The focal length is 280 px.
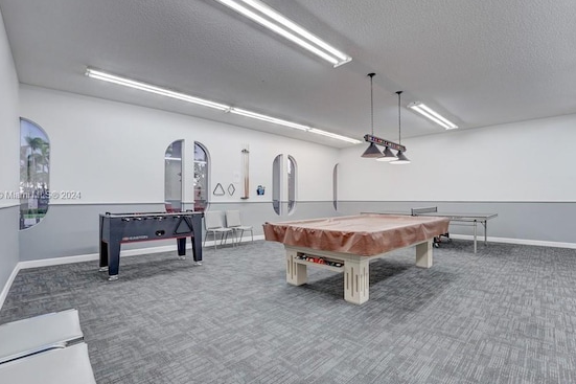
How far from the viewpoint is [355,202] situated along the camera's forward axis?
33.5ft

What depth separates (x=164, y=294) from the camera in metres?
3.47

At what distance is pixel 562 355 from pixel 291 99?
16.0 ft

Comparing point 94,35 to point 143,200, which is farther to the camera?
point 143,200

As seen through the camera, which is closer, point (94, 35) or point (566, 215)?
point (94, 35)

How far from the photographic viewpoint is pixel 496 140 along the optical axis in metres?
7.48

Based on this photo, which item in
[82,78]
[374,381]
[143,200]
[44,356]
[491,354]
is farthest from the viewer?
[143,200]

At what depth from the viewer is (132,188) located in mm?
5731

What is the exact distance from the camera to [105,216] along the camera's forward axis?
14.0ft

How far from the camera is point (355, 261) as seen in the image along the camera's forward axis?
3.17 meters

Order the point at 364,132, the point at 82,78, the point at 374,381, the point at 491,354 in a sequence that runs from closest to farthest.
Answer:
the point at 374,381
the point at 491,354
the point at 82,78
the point at 364,132

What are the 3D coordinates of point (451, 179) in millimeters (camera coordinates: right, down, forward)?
(4626, -350, 8174)

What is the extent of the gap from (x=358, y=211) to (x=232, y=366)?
868 cm

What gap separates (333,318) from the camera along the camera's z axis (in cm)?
281

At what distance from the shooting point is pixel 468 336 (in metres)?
2.48

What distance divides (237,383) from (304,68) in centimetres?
385

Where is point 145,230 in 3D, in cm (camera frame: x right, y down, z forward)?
(-224, 61, 437)

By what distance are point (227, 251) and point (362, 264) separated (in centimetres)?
381

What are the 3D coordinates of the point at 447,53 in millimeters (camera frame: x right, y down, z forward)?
(2084, -1799, 3776)

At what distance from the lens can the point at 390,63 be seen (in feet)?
13.3

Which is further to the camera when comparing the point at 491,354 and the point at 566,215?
the point at 566,215

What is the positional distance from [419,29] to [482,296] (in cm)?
321

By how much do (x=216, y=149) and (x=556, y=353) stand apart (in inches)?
260
